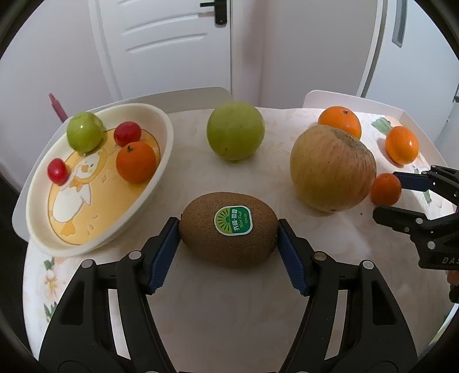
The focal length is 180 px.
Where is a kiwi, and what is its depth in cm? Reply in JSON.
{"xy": [229, 229], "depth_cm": 9.0}
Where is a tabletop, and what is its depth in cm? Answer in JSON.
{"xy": [229, 301], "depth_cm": 9.3}
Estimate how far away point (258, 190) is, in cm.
14.8
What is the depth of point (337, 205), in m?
0.10
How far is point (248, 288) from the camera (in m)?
0.10
